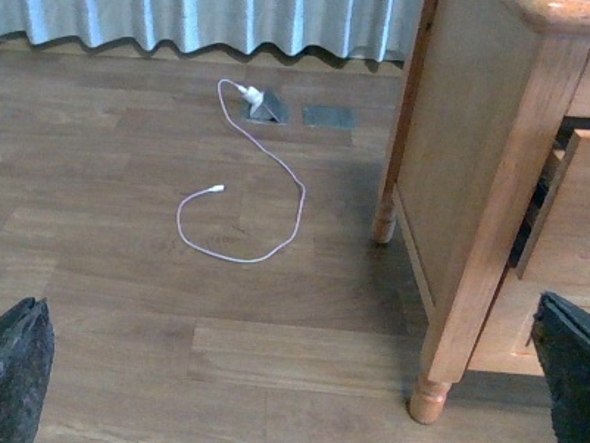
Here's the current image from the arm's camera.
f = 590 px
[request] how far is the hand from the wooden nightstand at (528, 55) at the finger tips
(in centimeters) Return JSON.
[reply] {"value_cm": 43.1}
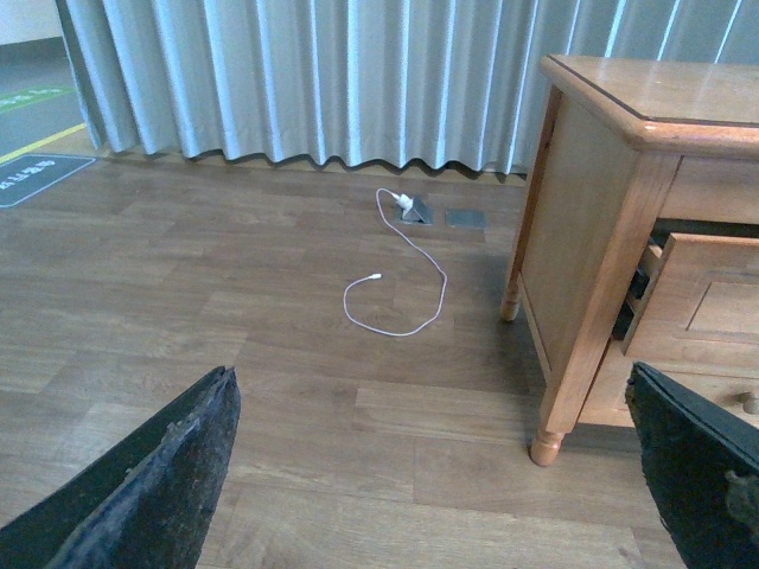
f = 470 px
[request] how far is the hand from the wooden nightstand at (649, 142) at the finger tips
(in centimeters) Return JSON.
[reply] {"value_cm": 40.8}
